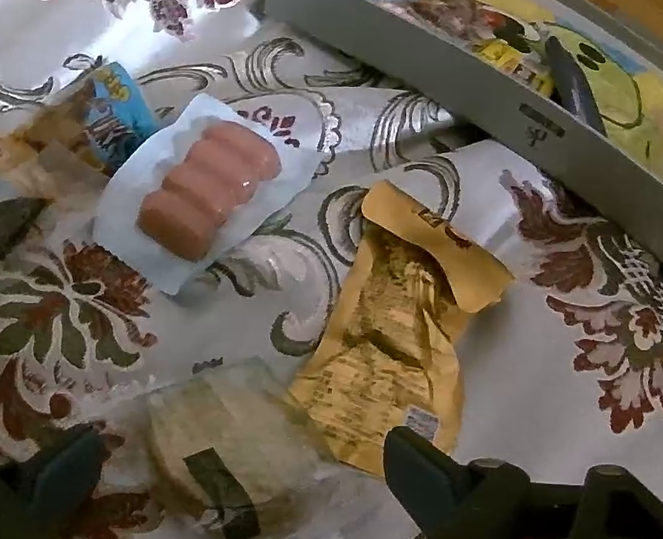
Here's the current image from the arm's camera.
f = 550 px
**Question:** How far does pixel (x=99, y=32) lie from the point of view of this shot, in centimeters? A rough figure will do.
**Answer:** Around 25 centimeters

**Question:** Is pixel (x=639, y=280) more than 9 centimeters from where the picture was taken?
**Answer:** Yes

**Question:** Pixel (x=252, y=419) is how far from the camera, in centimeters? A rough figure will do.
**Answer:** Around 15 centimeters

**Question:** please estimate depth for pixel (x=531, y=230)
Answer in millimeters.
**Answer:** Around 233 millimeters

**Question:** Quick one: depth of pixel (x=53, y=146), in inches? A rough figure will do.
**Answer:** Around 8 inches

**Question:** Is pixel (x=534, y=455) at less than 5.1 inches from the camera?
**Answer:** No

